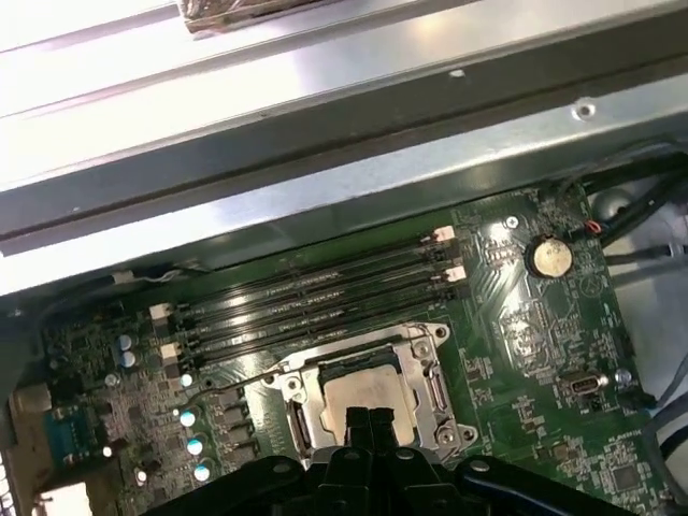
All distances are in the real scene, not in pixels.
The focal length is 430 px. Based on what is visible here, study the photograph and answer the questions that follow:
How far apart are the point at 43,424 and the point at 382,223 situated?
7.85 inches

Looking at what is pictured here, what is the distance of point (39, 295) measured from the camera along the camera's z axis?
16.4 centimetres

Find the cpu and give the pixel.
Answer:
(363, 389)

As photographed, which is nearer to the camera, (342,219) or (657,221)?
(342,219)

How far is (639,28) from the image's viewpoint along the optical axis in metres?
0.079

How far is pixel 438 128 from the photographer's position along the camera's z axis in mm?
79

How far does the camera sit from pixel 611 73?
7.9 cm

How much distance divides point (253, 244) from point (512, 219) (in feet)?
0.447

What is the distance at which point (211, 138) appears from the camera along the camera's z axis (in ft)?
0.258

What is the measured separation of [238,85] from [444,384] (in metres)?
0.208

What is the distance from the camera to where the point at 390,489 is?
10.5 centimetres

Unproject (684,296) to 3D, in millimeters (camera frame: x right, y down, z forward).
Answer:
(194, 19, 239)

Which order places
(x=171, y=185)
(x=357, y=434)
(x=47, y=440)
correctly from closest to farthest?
(x=171, y=185) → (x=357, y=434) → (x=47, y=440)

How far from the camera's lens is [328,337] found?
225 millimetres

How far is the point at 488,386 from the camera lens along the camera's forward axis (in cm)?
22.4

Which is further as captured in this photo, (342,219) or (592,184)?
(592,184)

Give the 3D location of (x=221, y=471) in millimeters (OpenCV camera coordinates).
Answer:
(-63, 110, 223)

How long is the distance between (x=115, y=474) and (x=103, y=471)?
0.010 m

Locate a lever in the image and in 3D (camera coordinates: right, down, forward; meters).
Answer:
(232, 385), at (-0.057, 0.065, 0.225)
